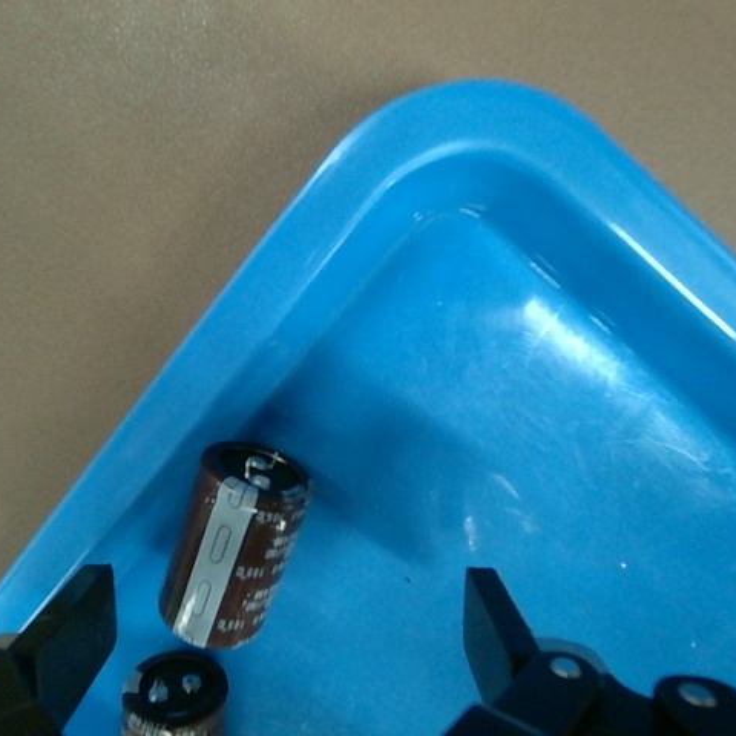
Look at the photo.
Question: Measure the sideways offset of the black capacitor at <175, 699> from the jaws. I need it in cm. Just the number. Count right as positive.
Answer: -3

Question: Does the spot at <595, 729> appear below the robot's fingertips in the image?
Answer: yes

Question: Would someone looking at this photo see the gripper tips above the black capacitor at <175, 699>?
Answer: yes

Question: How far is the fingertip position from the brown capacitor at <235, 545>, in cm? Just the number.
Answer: 3

